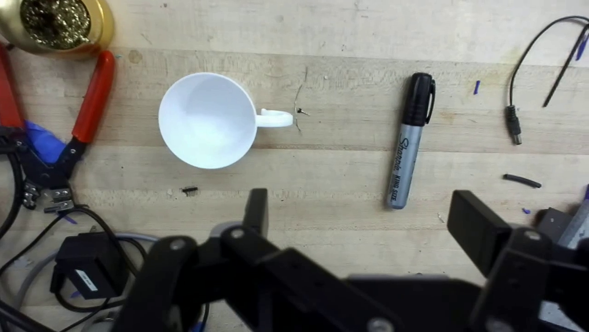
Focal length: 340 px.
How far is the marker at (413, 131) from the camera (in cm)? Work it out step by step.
True span ≈ 13.8 cm
Endpoints: (398, 209), (425, 73)
Apparent span = √((425 − 398)² + (209 − 73)²) = 139 px
Depth = focal length × true span / apparent span = 340 × 13.8 / 139 = 33.8 cm
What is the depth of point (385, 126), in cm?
35.1
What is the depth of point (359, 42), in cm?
32.6
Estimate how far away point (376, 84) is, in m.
0.338
